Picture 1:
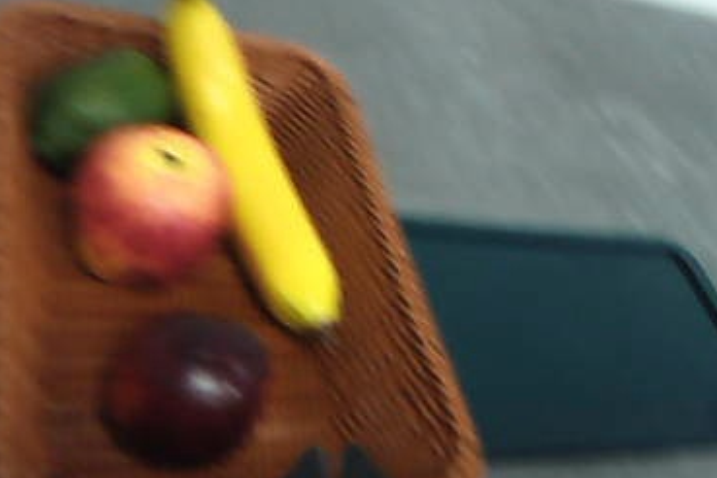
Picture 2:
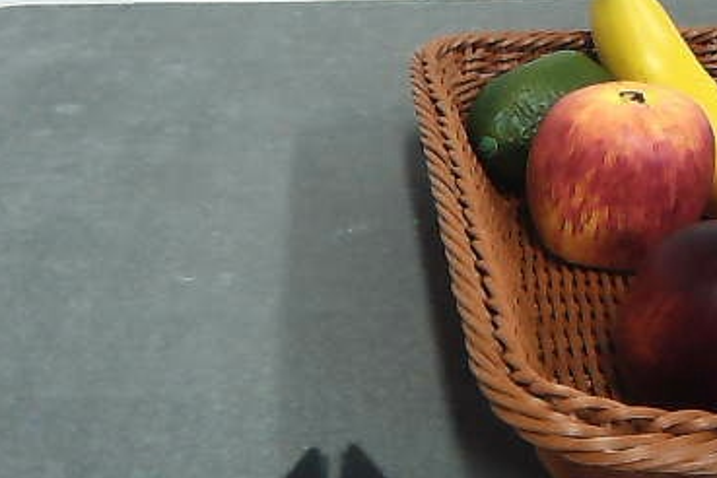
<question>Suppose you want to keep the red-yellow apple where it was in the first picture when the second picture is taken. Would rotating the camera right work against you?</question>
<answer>no</answer>
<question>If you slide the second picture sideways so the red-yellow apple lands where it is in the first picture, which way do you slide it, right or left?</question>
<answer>left</answer>
